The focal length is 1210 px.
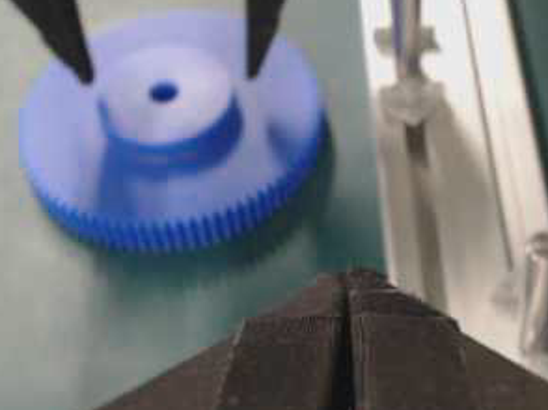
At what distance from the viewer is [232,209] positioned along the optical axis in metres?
0.463

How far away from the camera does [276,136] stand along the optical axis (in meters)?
0.484

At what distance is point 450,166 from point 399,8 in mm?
62

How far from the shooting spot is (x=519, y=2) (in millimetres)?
544

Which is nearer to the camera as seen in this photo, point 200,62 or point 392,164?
point 392,164

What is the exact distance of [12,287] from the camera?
46.8 centimetres

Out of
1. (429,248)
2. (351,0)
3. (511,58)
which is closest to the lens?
(429,248)

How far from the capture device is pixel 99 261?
18.58 inches

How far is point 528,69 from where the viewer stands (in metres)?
0.516

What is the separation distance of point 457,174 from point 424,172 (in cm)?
1.3

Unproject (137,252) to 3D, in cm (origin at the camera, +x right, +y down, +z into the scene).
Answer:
(-5.3, 1.8, 47.3)

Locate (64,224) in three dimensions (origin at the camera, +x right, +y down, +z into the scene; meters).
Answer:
(-0.082, 0.008, 0.483)

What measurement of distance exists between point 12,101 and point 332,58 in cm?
13.9

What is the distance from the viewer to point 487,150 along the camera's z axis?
0.454 m

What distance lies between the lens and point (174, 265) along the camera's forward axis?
1.533ft

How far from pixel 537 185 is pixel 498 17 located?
0.301ft

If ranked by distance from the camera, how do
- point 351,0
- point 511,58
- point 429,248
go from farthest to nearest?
point 351,0 → point 511,58 → point 429,248

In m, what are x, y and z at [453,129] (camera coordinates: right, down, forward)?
(0.069, -0.029, 0.461)

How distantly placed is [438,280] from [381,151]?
0.204 feet

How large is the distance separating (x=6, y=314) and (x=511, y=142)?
7.89 inches

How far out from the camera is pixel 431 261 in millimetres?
426

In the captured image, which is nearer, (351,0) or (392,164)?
(392,164)
